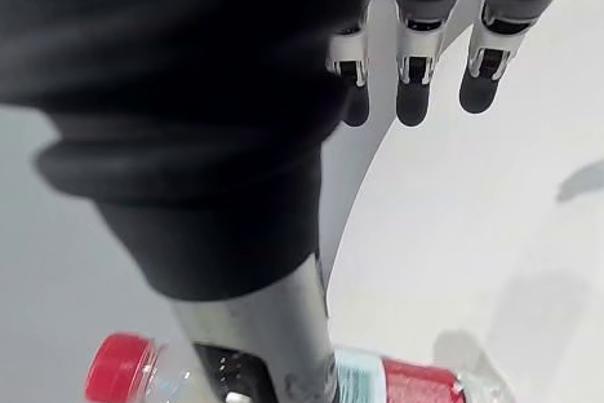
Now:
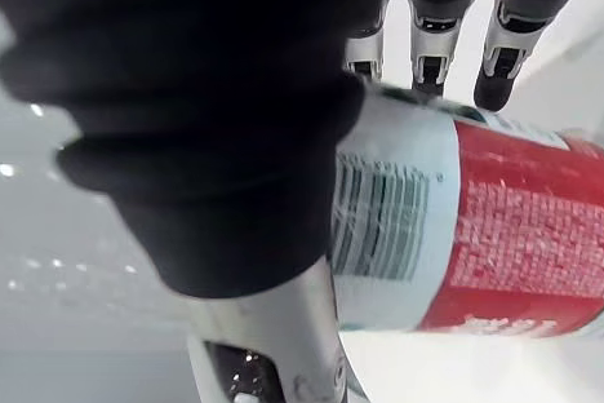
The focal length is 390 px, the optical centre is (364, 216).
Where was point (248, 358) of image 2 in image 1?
on the gripper
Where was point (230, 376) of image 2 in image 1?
on the gripper
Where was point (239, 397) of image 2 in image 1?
on the gripper
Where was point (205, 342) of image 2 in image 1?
on the gripper
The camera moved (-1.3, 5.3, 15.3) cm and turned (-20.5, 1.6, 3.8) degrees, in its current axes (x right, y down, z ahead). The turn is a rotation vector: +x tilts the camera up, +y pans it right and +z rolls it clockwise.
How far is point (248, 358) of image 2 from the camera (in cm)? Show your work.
In image 1: it moves with the camera, so can't triangulate
Estimated depth ≈ 6.9 cm
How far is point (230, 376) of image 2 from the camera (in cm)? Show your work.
In image 1: it moves with the camera, so can't triangulate
Estimated depth ≈ 7.2 cm
